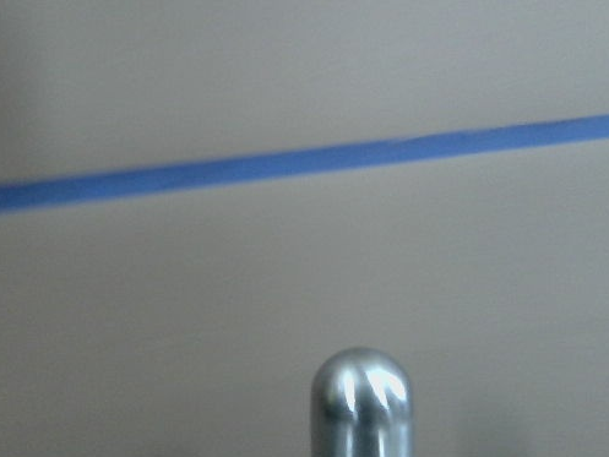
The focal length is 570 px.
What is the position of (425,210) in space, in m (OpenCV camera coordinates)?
(0.050, -0.008, 0.232)

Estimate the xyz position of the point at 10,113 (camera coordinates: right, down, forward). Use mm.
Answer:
(-106, -41, 207)

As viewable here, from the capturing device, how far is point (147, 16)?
0.209 m

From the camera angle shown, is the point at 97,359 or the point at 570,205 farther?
the point at 570,205

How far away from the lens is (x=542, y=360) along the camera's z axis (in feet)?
0.802

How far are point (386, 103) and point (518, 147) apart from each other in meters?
0.060

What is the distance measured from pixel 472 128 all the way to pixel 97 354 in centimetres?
17.3

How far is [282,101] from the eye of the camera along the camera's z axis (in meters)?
0.220

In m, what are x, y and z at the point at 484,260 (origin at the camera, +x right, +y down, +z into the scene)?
(0.076, 0.013, 0.238)

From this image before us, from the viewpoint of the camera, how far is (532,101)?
23.4 centimetres

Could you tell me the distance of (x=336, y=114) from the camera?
22.3 cm

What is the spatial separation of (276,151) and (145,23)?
0.219ft

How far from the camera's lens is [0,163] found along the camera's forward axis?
0.208 meters

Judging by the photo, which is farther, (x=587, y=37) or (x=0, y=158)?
(x=587, y=37)

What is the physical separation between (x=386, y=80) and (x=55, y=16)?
12.5 centimetres

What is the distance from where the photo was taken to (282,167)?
8.76 inches

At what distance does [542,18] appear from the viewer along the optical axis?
0.231 meters

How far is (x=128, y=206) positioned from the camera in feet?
0.708

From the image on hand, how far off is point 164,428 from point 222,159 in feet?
0.351

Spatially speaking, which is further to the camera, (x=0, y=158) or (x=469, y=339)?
(x=469, y=339)

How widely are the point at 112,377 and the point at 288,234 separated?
87 millimetres
